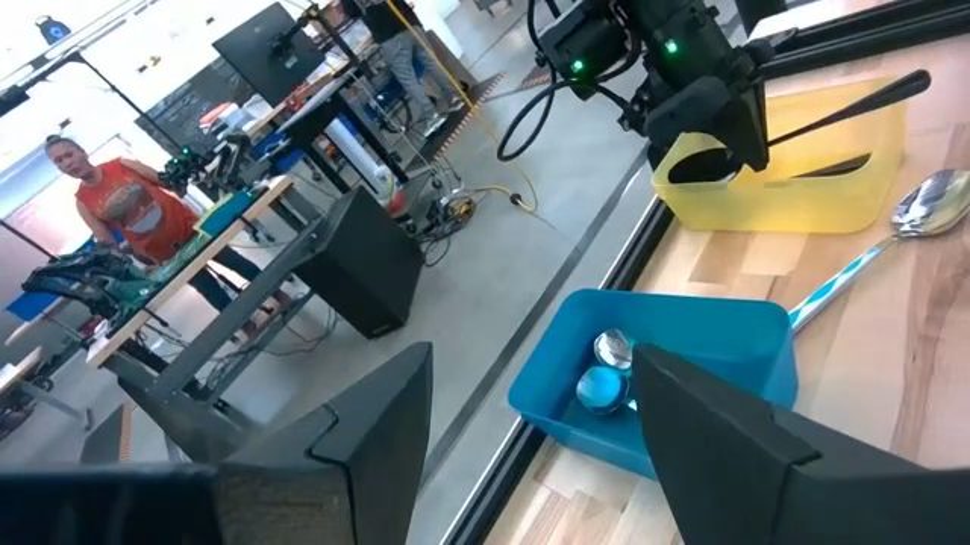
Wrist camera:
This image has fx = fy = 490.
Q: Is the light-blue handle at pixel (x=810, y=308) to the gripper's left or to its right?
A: Right.
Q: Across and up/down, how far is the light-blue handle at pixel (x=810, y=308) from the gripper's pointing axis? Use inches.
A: 8.8 inches right; 3.5 inches down.
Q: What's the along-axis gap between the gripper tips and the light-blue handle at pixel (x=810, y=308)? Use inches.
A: 9.2 inches.
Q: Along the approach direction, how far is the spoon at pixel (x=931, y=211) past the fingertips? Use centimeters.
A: 25.1 centimeters.
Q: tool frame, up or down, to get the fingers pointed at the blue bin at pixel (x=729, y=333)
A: Down.
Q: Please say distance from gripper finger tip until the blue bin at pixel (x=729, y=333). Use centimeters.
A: 29.5 centimeters.
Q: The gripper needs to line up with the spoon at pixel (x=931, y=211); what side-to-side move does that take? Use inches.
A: 12.1 inches right.
